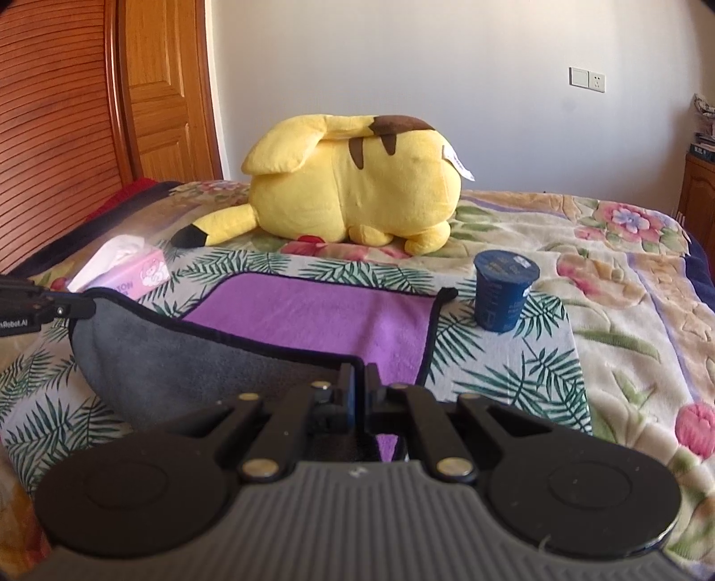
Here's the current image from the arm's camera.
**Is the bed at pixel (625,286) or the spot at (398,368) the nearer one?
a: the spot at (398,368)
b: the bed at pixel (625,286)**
a

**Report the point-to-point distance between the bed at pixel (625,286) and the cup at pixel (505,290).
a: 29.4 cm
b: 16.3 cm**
a

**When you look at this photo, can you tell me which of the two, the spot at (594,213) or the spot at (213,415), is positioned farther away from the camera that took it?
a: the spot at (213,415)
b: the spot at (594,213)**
b

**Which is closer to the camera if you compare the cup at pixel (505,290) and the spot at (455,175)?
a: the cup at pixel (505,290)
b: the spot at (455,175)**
a

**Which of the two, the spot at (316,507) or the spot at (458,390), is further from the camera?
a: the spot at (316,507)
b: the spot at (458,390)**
b

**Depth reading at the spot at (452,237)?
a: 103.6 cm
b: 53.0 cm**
b

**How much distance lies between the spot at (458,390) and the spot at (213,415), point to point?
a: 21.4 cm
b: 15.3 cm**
a

